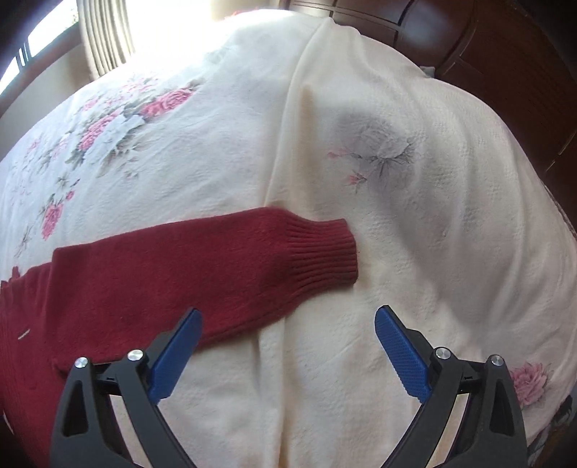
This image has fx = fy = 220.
Check whether the width of the ribbed cuff at (321, 247) is under 1.6 inches.
No.
what is distance of the white bedspread at (305, 116) to the camera
Round it. Reply in plain English.
9 inches.
